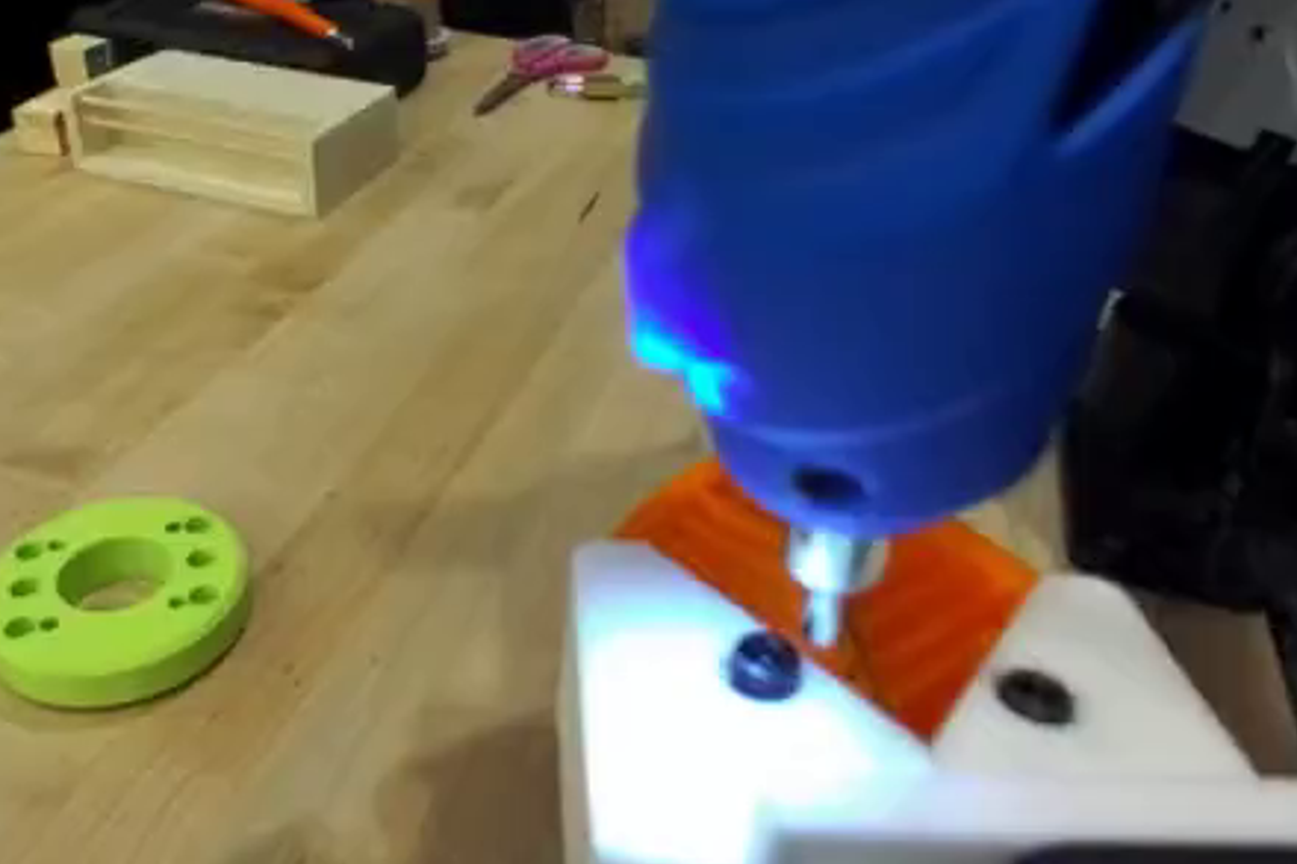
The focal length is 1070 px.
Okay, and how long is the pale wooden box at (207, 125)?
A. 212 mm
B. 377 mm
A. 212 mm
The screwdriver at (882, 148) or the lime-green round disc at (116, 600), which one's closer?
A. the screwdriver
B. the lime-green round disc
A. the screwdriver
